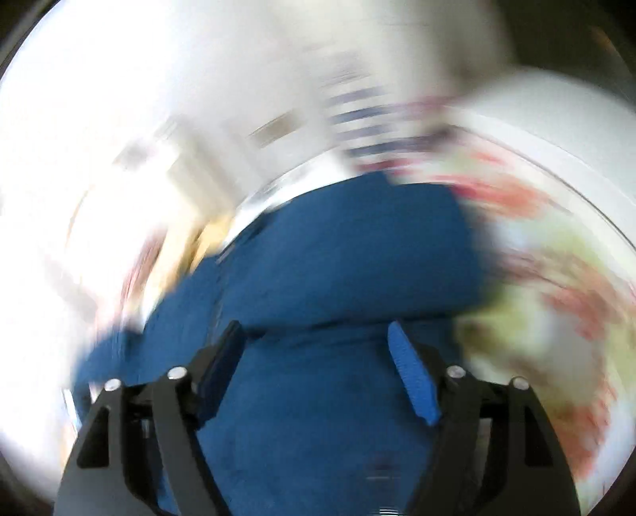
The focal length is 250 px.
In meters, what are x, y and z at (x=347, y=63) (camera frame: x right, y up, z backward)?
(0.089, 0.569, -0.537)

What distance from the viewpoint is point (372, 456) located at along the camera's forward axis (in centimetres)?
12.7

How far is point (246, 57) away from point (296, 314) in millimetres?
1027

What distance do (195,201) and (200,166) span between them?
0.189 meters

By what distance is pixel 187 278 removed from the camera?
1.493ft

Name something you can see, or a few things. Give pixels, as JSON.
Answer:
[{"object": "flowery bed", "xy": [557, 278]}, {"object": "blue jacket", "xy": [338, 258]}]

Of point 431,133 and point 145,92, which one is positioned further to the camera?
point 145,92

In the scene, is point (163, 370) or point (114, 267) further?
point (114, 267)

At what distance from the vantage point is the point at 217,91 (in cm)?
78.7

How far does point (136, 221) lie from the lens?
108.2cm

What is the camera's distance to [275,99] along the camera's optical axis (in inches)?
33.49

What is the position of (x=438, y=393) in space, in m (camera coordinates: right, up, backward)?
(0.039, -0.043, -0.064)

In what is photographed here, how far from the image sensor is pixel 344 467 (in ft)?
0.423

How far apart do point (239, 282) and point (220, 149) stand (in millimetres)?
876

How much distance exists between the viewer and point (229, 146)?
0.957m

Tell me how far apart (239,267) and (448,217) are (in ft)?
0.978

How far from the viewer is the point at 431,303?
181 mm

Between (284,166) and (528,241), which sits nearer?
(528,241)
